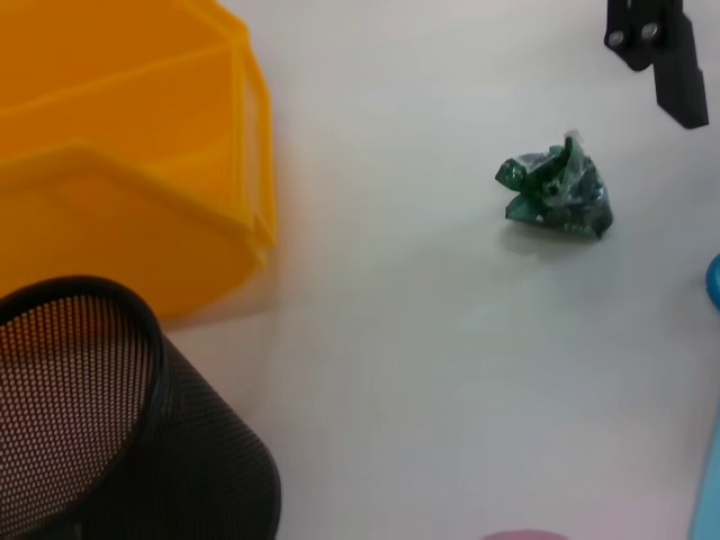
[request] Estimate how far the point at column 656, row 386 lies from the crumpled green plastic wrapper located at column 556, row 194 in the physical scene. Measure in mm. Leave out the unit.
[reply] 84
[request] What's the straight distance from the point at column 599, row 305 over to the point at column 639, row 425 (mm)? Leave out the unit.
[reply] 52
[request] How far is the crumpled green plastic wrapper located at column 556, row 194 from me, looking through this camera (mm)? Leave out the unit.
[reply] 282
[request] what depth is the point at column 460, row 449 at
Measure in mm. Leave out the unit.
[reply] 255
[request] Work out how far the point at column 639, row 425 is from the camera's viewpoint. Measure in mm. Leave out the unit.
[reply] 243
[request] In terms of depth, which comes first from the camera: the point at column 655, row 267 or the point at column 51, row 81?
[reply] point at column 655, row 267
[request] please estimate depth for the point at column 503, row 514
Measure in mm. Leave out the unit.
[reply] 238
